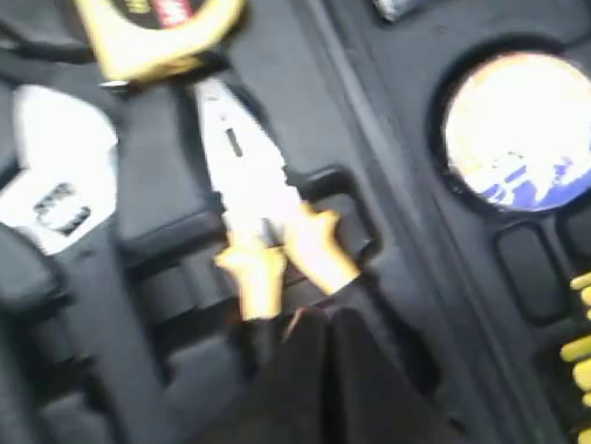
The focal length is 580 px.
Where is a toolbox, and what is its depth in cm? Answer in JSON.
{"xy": [354, 87], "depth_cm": 19.3}
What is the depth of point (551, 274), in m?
0.197
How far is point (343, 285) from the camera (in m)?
0.190
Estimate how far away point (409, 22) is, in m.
0.199
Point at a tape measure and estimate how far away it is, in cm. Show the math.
Position in the image: (156, 7)
Opposite edges: (81, 15), (238, 15)
Span in the image = 238 - 81 = 157 px
Real span ~ 5.3 cm
Depth = focal length * real span / span in the image = 580 * 5.3 / 157 = 19.6 cm
